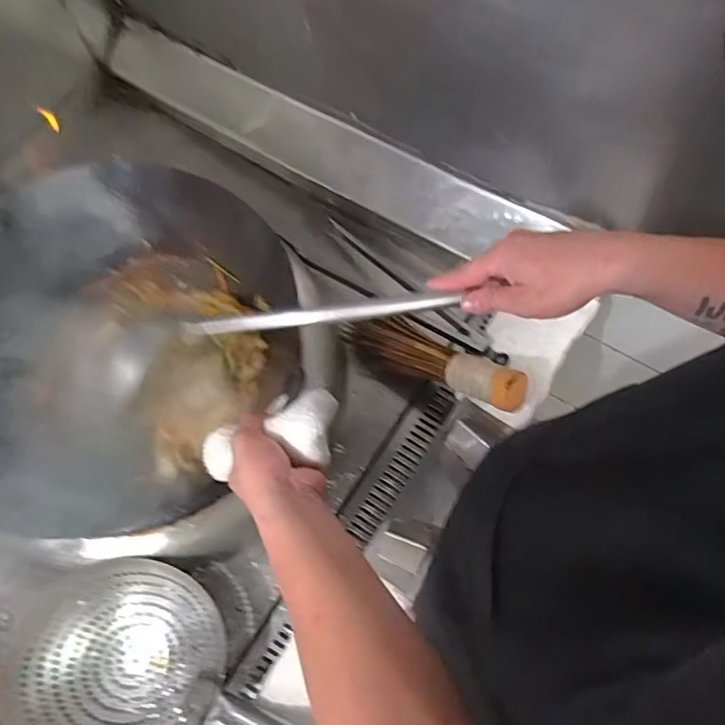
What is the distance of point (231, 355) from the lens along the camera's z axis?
2.172ft

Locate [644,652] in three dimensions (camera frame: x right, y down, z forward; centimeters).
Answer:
(11.0, 11.4, 18.0)

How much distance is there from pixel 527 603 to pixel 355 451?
0.511 m

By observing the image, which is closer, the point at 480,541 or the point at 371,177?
the point at 480,541

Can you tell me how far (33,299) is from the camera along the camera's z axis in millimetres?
731

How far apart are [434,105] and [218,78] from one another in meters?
0.394

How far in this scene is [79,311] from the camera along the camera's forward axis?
736 mm

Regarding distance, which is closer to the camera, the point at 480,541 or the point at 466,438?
the point at 480,541

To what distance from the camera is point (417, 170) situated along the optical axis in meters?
0.845

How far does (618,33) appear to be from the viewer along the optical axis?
22.76 inches

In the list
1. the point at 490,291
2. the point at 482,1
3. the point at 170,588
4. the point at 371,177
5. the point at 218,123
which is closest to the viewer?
the point at 490,291

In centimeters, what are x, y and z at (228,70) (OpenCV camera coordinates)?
(-19.6, -44.0, 94.2)

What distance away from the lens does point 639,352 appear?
0.901 metres

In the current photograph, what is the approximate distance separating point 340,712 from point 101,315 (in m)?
0.596

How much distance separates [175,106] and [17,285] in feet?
1.391

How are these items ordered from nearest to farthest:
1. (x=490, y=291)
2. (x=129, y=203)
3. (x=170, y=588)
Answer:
(x=490, y=291)
(x=170, y=588)
(x=129, y=203)

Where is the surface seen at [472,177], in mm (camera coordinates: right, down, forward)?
(170, -261, 811)

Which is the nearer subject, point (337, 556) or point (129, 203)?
point (337, 556)

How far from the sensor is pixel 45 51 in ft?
3.628

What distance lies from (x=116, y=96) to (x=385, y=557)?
95.5 centimetres

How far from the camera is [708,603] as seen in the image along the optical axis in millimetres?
168

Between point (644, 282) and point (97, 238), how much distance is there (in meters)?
0.661

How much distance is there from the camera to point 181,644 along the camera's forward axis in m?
0.658
